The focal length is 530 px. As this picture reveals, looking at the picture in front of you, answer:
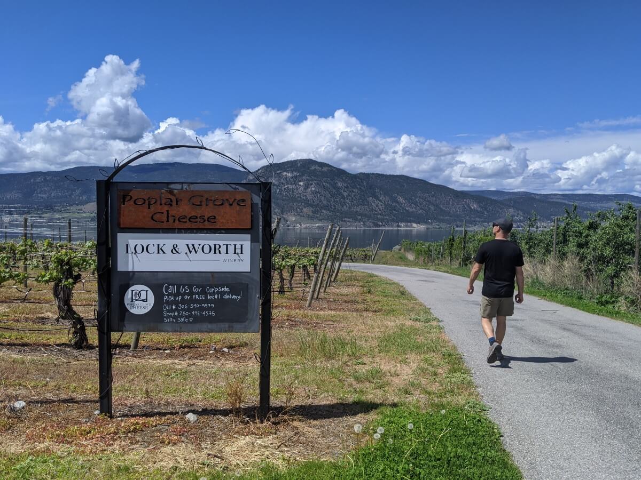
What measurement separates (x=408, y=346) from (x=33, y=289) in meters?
13.6

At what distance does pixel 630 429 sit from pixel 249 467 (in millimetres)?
3356

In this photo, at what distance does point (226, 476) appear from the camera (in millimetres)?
3697

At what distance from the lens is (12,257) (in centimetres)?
1371

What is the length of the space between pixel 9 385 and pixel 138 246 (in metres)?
2.49

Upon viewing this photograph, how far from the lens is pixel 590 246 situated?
1777 centimetres

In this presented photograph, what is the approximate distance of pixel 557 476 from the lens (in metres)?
3.74

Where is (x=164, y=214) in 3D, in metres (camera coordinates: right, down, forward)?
(-1.41, -0.23, 4.79)

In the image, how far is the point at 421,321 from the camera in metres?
11.1

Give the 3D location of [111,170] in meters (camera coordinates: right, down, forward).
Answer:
(-1.94, -0.65, 4.93)

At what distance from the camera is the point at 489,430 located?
448 cm

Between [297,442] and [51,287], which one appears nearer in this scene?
[297,442]

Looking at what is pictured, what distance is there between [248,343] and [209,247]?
4.35m

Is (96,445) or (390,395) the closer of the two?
(96,445)

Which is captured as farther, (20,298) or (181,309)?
(20,298)

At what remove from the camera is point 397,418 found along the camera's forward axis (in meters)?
4.66

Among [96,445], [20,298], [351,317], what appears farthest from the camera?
[20,298]

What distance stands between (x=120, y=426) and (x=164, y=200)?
1996mm

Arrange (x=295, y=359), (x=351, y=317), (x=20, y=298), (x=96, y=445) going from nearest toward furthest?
(x=96, y=445) → (x=295, y=359) → (x=351, y=317) → (x=20, y=298)

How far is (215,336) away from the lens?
9469 mm

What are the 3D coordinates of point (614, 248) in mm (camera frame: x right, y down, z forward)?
(8896, 250, 16078)

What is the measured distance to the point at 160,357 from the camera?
785cm

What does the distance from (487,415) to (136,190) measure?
3.82 meters
